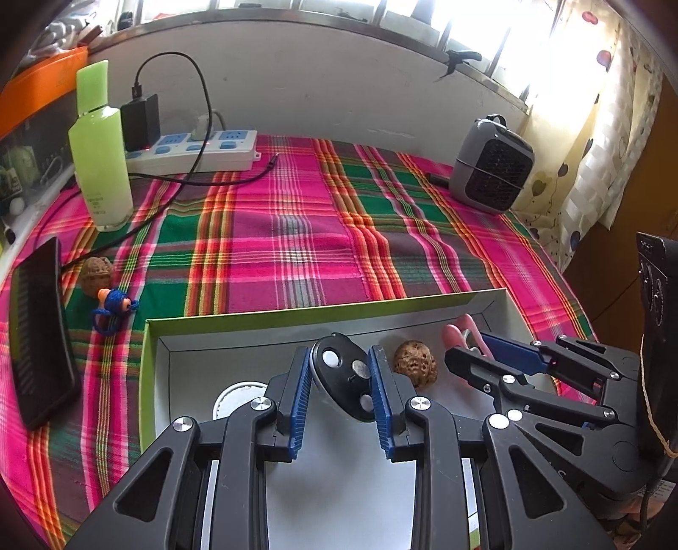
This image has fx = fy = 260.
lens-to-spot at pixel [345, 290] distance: 0.19 m
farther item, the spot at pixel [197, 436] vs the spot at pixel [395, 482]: The spot at pixel [395, 482]
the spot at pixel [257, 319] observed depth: 0.12 m
